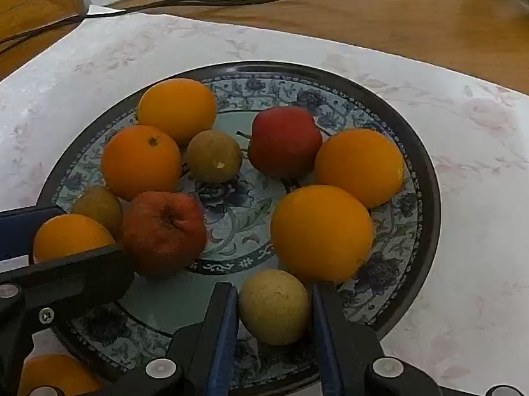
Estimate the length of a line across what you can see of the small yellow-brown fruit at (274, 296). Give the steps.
Real size ~ 2.4 cm
Edge pixels: (274, 269), (274, 345)
Size in pixels = 345 - 269 = 76 px
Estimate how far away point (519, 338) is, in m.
0.121
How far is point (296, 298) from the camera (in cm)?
11.6
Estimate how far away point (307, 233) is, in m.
0.126
